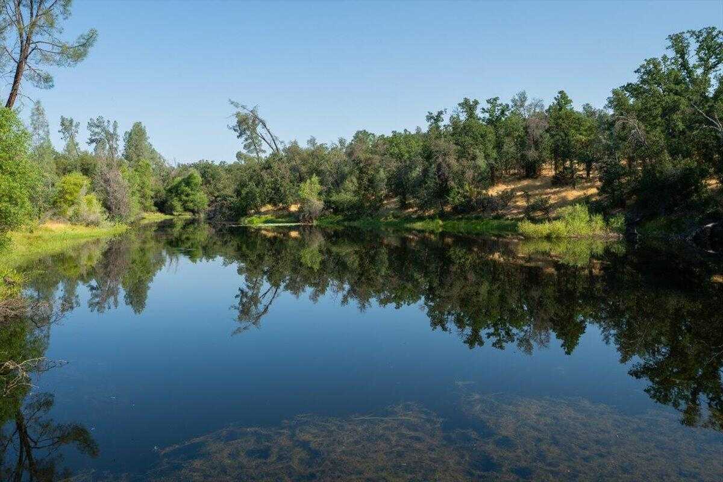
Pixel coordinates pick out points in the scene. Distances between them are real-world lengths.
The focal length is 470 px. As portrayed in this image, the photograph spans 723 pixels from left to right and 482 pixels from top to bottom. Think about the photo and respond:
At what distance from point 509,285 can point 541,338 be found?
743 cm

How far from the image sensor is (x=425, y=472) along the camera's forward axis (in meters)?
6.82

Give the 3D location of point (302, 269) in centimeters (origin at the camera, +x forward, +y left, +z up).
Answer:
(2819, 359, -169)

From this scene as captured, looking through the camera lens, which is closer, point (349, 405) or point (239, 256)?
point (349, 405)

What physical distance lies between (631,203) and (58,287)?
52.3m

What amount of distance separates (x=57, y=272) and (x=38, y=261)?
5.76 meters

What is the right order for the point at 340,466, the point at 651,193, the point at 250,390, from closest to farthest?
the point at 340,466
the point at 250,390
the point at 651,193

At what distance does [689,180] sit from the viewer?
135 ft

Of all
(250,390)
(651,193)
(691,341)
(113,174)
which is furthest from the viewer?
(113,174)

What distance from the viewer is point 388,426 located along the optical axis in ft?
27.6

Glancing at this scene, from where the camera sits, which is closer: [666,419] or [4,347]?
[666,419]

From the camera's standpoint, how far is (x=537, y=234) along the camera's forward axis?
156 ft

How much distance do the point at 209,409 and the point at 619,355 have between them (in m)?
10.3

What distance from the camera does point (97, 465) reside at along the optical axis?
717cm

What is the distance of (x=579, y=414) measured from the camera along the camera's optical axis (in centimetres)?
890

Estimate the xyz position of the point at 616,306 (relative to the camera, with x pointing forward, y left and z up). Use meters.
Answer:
(16.84, -9.21, -2.36)

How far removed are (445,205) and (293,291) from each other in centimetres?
4748

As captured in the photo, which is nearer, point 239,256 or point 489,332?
point 489,332

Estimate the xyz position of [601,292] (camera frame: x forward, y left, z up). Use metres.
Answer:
(19.22, -9.89, -2.12)

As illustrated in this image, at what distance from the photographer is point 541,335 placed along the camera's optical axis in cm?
1403

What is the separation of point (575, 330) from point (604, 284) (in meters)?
7.67

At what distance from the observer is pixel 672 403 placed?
926 centimetres

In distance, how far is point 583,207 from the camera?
46.2 meters
